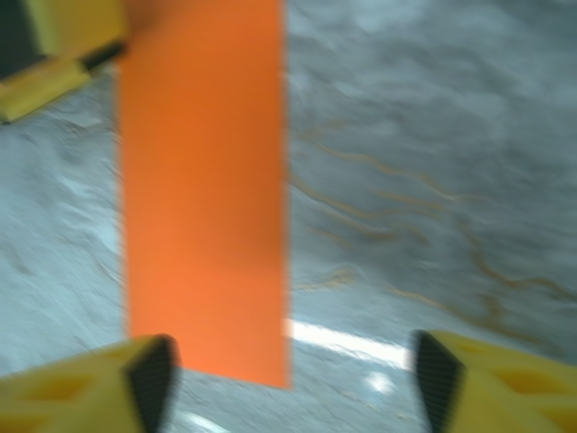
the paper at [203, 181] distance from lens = 6.0 inches
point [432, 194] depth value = 4.2 inches
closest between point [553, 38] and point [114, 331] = point [553, 38]
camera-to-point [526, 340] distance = 3.9 inches
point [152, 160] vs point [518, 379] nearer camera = point [518, 379]
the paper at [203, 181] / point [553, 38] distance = 4.9 inches
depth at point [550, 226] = 3.7 inches
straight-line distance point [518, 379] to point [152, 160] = 6.3 inches
